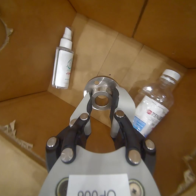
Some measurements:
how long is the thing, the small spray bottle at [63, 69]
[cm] 13.9 centimeters
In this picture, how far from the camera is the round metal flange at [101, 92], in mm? 129 millimeters
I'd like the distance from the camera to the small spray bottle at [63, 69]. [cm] 20.1 centimeters
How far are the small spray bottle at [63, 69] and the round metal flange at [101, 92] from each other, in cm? 12.5 centimeters
